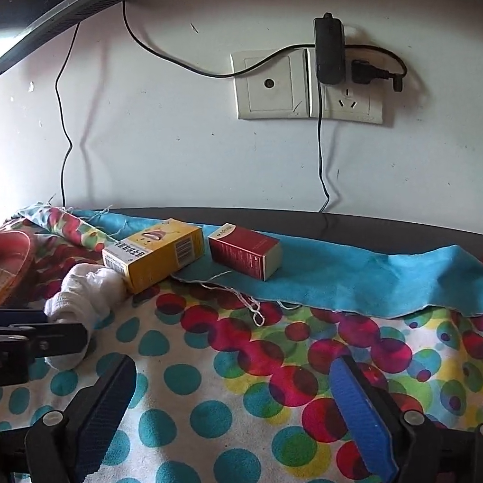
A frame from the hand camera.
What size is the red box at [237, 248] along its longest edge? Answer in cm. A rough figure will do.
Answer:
7 cm
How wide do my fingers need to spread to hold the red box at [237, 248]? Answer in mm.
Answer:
38 mm
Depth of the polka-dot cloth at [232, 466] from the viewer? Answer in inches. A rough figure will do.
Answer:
5 in
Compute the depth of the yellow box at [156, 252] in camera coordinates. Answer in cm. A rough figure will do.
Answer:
24 cm
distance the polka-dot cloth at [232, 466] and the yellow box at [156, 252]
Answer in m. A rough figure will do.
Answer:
0.18 m
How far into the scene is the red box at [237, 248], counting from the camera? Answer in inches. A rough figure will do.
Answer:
10 in
